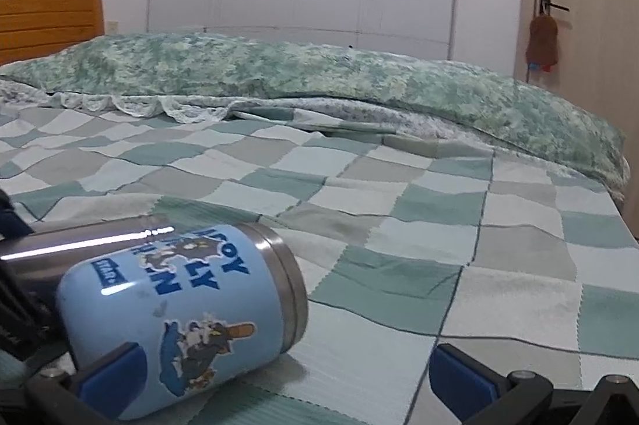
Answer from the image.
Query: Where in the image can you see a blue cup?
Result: (184, 308)
